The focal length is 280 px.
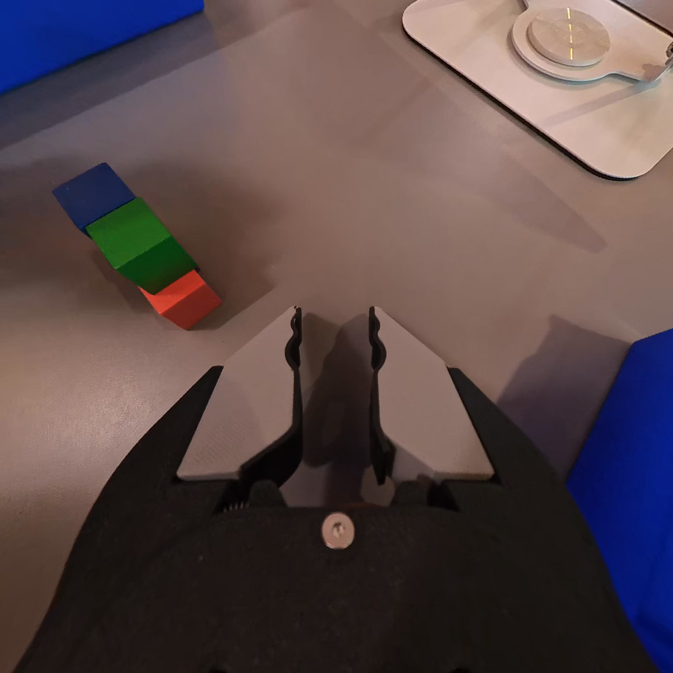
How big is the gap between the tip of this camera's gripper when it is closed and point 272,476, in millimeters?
97

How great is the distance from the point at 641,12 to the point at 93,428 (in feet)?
1.717

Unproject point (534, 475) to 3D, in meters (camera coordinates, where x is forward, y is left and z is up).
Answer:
(0.063, -0.044, -0.031)

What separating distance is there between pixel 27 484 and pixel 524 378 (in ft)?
0.832

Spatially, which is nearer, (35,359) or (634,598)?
(634,598)

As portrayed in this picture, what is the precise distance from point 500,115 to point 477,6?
11.9cm

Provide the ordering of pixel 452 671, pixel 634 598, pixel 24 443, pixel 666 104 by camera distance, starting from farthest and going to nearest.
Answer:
pixel 666 104, pixel 24 443, pixel 634 598, pixel 452 671

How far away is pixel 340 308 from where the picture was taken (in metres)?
0.163

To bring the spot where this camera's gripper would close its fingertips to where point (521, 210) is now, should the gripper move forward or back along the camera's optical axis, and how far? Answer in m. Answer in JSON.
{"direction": "forward", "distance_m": 0.034}

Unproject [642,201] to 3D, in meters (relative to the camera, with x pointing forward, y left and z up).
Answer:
(0.191, -0.207, 0.092)

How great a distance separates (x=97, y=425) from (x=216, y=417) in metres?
0.111

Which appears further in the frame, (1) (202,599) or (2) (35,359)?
(2) (35,359)

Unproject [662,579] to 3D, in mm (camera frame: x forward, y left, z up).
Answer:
(83, -96, -71)

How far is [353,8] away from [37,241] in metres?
0.300

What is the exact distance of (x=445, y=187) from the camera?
0.190 metres

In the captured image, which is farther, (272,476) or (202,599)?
(272,476)

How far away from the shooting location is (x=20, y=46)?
0.598 feet

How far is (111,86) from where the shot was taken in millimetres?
204

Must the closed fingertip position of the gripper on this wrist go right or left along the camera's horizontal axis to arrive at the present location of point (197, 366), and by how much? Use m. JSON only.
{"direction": "left", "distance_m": 0.074}

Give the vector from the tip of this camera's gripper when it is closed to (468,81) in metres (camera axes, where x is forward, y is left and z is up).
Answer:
(0.066, -0.102, 0.183)

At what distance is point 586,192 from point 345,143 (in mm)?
168

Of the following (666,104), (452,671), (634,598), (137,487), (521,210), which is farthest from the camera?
(666,104)

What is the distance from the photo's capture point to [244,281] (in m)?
0.166

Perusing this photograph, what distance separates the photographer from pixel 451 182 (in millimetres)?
191

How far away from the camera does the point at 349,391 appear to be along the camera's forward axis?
0.150 m

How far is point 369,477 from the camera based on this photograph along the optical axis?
5.45 inches

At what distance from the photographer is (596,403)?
0.152 m
